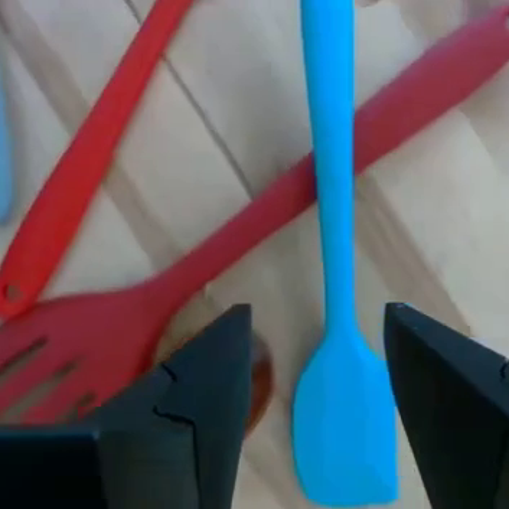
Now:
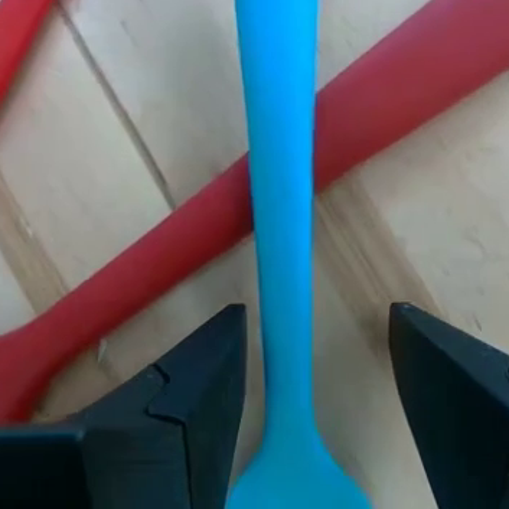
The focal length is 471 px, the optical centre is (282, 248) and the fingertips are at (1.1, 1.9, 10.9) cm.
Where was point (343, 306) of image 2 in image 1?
[364, 254]
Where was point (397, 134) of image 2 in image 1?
[396, 144]
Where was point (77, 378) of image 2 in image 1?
[189, 312]
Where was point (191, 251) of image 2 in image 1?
[269, 221]
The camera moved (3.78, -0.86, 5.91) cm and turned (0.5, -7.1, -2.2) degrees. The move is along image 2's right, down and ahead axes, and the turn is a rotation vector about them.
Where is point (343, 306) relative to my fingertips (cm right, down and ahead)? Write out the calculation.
Match in image 1: (364, 254)
Lens distortion: small
With the camera's turn undone = (364, 254) rotated by (-0.5, 7.1, 2.2) degrees = (425, 263)
Disparity in x = 425 − 343 = 82 px
Pixels from centre = 425 − 282 = 143 px
Depth = (focal length × move right − pixels from centre × move ahead) / disparity = (471 × 3.78 − 143 × 5.91) / 82 = (1780.38 − 845.13) / 82 = 935.25 / 82 = 11.4 cm
Right of the camera = (x − centre x) × depth / focal length = (343 − 282) × 11.4 / 471 = 1.5 cm
Down from the camera = (y − centre y) × depth / focal length = (306 − 248) × 11.4 / 471 = 1.4 cm
Offset = (right, down, depth) − fingertips = (1.5, 1.4, 11.4) − (1.1, 1.9, 10.9) = (0.4, -0.5, 0.5) cm
Would closing now pinch that exact spot? maybe
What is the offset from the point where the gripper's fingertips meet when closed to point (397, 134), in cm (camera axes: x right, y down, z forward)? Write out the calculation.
Match in image 1: (396, 144)
Lens distortion: small
With the camera's turn undone = (396, 144) rotated by (-0.5, 7.1, 2.2) degrees = (464, 150)
Disparity in x = 464 − 397 = 67 px
Pixels from centre = 464 − 282 = 182 px
Depth = (focal length × move right − pixels from centre × move ahead) / disparity = (471 × 3.78 − 182 × 5.91) / 67 = (1780.38 − 1075.62) / 67 = 704.76 / 67 = 10.5 cm
Right of the camera = (x − centre x) × depth / focal length = (397 − 282) × 10.5 / 471 = 2.6 cm
Down from the camera = (y − centre y) × depth / focal length = (134 − 248) × 10.5 / 471 = -2.5 cm
Offset = (right, down, depth) − fingertips = (2.6, -2.5, 10.5) − (1.1, 1.9, 10.9) = (1.5, -4.4, -0.4) cm
Would closing now pinch that exact spot? no
